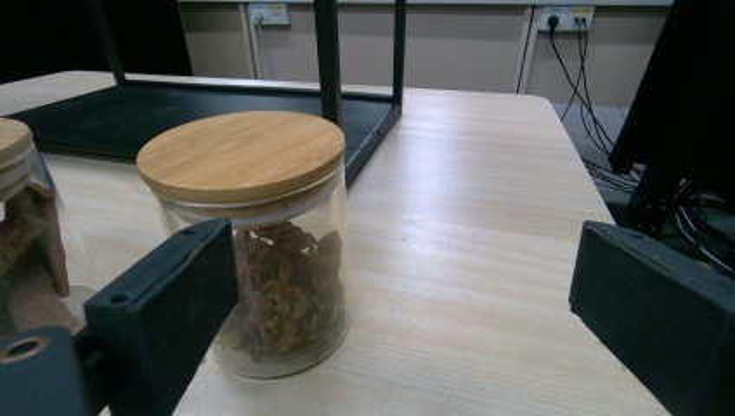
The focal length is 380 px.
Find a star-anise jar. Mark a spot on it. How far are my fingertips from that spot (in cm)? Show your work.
Where the fingertips would meet: pixel (396, 237), depth: about 11.2 cm
Star-anise jar: pixel (247, 169), depth: about 11.0 cm
Ahead = object depth - fingertip depth = 11.0 - 11.2 = -0.2 cm
Right of the fingertips: about -4.4 cm
Down from the fingertips: about -2.0 cm
Distance = sqrt(ahead^2 + right^2 + down^2) = sqrt((-0.2)^2 + (-4.4)^2 + (-2.0)^2) = 4.8 cm
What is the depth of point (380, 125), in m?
0.354
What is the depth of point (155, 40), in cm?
133.9
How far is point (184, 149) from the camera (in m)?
0.122
